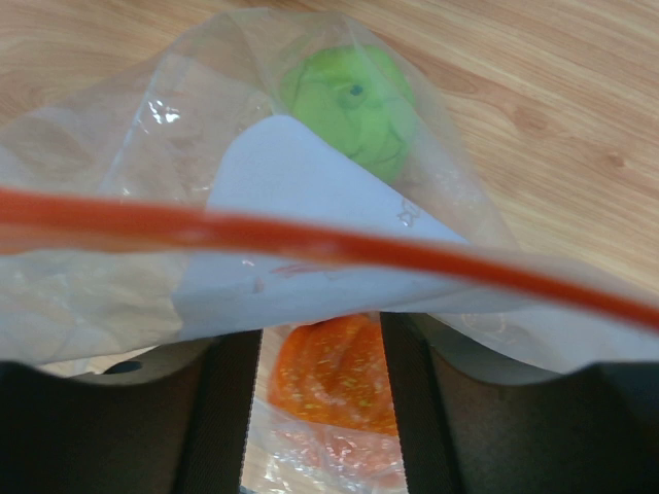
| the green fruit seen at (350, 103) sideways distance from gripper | right 14 mm |
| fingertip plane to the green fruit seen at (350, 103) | 105 mm |
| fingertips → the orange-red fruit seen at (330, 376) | 56 mm |
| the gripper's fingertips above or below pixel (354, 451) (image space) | above |
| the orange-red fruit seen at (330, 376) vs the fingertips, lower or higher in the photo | lower |
